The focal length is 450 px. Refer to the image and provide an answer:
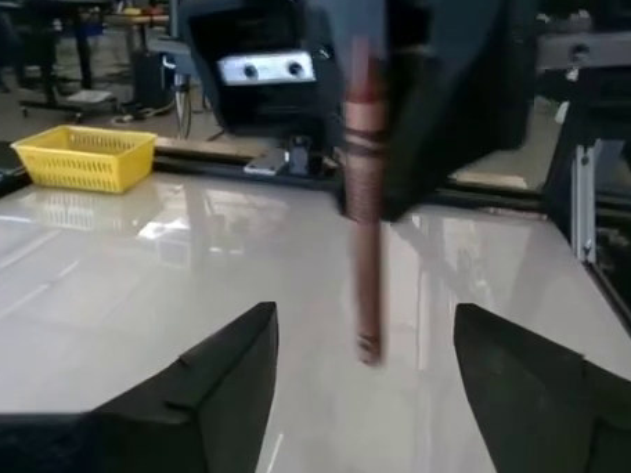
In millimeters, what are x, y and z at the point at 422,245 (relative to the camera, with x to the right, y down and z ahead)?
(126, 11, 524)

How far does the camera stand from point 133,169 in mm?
634

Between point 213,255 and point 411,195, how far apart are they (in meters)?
0.39

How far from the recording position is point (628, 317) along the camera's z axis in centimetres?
41.0

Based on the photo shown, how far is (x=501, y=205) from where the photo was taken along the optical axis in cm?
62.5

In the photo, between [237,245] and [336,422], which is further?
[237,245]

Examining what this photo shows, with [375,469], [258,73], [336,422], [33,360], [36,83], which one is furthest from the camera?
[36,83]

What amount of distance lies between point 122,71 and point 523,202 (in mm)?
4813

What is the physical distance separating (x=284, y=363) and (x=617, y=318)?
0.32m

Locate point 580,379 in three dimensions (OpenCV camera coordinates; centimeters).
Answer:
(4.1, 2.2, 6.6)

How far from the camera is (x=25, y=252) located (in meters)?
0.47

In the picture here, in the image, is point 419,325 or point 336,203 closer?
point 419,325

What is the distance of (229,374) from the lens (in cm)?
6.9

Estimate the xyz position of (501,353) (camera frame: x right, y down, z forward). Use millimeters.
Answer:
(34, 22, 81)

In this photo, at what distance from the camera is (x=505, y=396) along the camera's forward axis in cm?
8.0

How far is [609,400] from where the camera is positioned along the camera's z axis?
6.0cm

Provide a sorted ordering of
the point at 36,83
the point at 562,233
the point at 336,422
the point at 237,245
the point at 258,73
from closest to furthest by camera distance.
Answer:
the point at 258,73
the point at 336,422
the point at 237,245
the point at 562,233
the point at 36,83

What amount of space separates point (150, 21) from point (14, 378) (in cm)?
475.1

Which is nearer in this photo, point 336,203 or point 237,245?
point 237,245

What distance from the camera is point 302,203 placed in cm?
61.2

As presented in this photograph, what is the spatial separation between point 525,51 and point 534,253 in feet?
1.44

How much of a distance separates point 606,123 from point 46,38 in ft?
15.48

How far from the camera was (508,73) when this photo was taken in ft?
0.45
